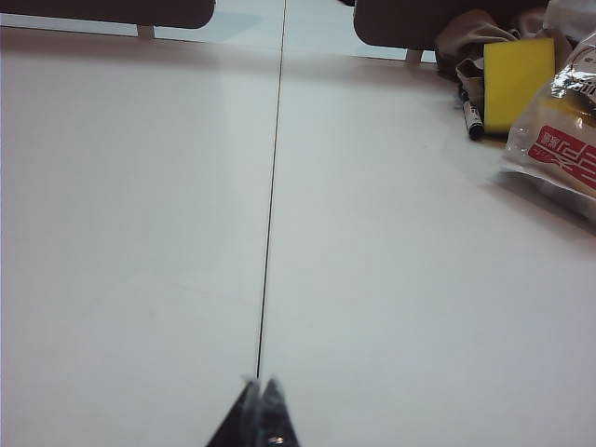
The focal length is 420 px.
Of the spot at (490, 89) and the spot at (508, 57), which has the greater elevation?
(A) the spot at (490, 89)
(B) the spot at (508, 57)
B
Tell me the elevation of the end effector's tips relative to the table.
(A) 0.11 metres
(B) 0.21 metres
A
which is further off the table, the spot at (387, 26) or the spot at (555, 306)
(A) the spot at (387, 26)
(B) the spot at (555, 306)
A
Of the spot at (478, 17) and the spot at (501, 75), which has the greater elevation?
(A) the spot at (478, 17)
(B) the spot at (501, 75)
A
